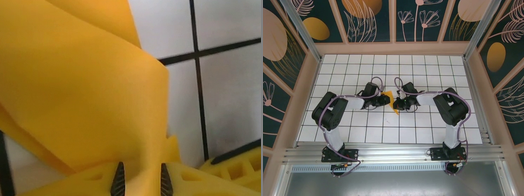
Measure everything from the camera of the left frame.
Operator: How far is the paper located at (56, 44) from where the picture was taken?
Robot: As far as I can tell, the paper located at (56, 44) is 7.1 cm from the camera.
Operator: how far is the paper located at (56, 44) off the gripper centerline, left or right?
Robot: The side offset from the fingertips to the paper located at (56, 44) works out to 2.2 cm left.
